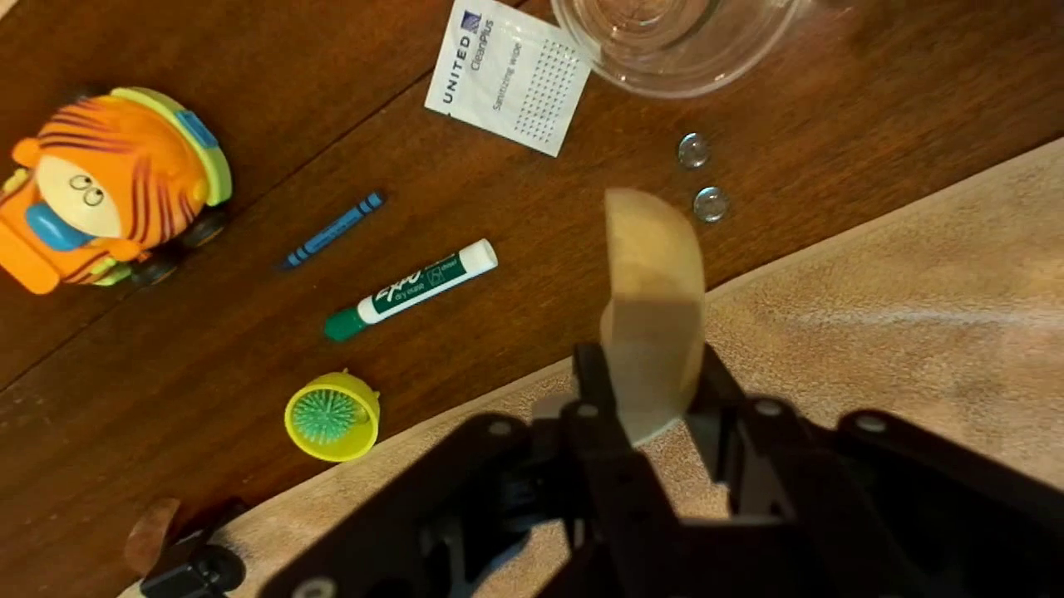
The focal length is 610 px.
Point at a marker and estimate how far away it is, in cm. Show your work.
Pixel: (411, 290)
Opposite edges: (324, 335), (494, 250)
Span in pixels = sqrt((494 - 324)^2 + (335 - 250)^2) = 190 px
Real span: about 12.5 cm
Depth = focal length * real span / span in pixels = 610 * 12.5 / 190 = 40.1 cm
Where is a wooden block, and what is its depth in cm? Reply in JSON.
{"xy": [654, 311], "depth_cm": 15.3}
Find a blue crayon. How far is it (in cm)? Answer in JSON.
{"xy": [333, 230], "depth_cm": 37.0}
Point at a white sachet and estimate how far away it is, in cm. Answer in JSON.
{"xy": [498, 84], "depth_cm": 33.9}
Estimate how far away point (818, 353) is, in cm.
39.7
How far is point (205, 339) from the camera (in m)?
0.411
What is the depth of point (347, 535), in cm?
9.1
